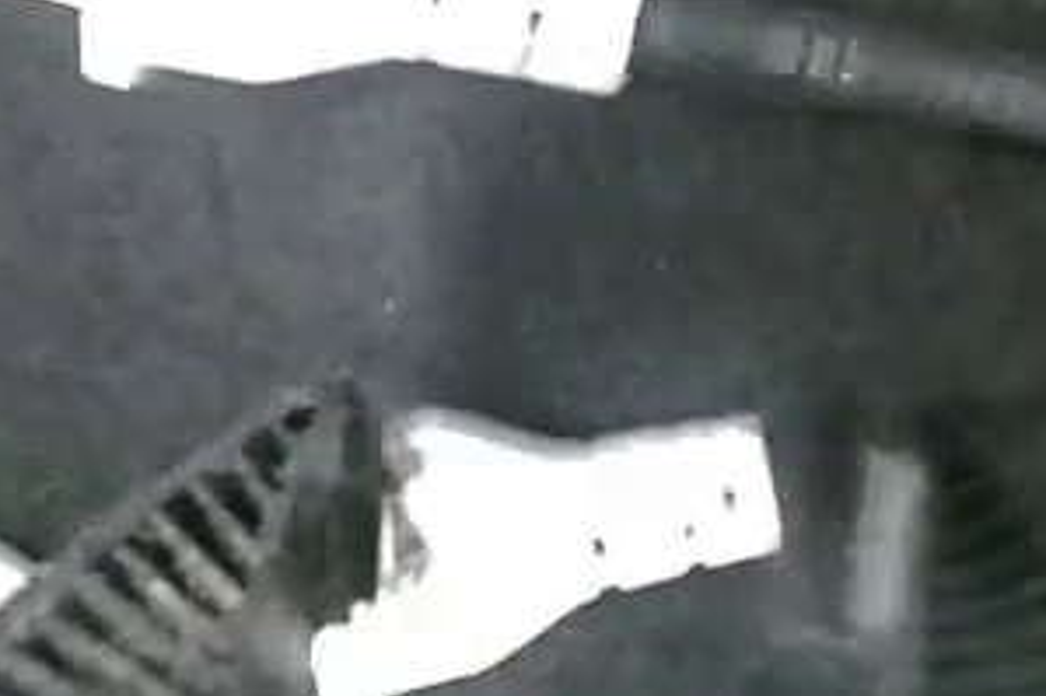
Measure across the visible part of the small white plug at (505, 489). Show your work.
True size ≈ 2.0 cm
Endpoints: (474, 418), (562, 620)
Size in the image = √((562 - 474)² + (620 - 418)²) = 220 px
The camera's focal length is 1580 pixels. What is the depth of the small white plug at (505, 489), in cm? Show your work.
Distance = focal length × true size / size in the image = 1580 × 2.0 / 220 = 14.4 cm
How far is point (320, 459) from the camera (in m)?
0.116
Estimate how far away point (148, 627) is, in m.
0.099
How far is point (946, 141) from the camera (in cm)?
12.1
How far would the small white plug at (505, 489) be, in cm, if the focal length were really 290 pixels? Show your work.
Distance = focal length × true size / size in the image = 290 × 2.0 / 220 = 2.6 cm
